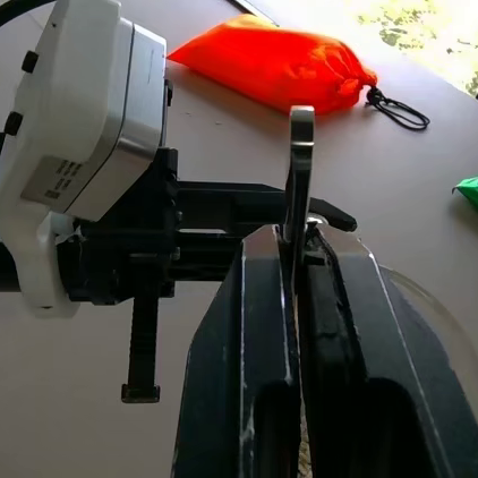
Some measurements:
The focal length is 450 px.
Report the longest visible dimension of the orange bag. Approximately 18.4 cm.
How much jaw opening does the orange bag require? Approximately 7.6 cm.
